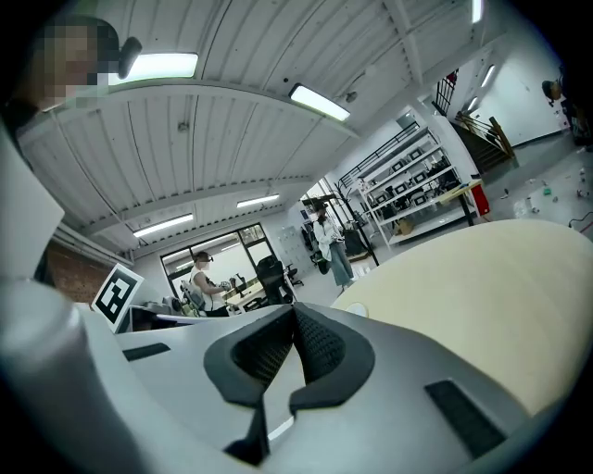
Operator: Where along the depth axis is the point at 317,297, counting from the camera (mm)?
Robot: 2765 mm
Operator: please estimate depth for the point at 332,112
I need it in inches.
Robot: 65.7 in
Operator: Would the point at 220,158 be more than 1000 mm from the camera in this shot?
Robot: Yes
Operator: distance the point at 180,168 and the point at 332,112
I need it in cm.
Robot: 248.9 cm
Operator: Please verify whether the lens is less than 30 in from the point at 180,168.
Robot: No
